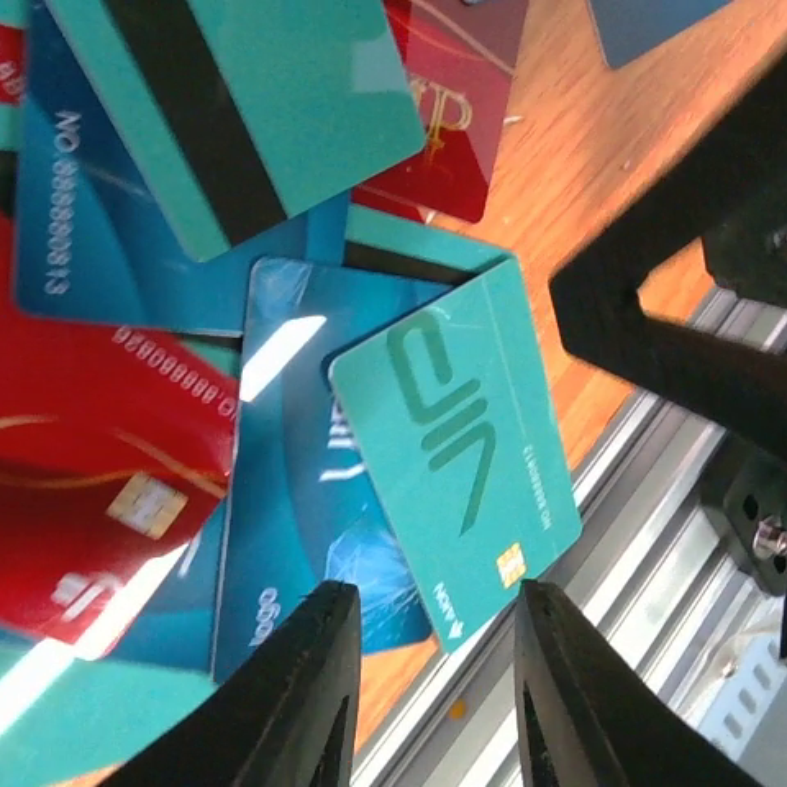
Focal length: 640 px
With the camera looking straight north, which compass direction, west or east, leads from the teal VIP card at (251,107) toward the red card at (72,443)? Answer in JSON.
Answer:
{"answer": "west"}
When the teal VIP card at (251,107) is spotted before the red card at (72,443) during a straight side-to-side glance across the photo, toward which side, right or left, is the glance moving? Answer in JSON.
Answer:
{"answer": "left"}
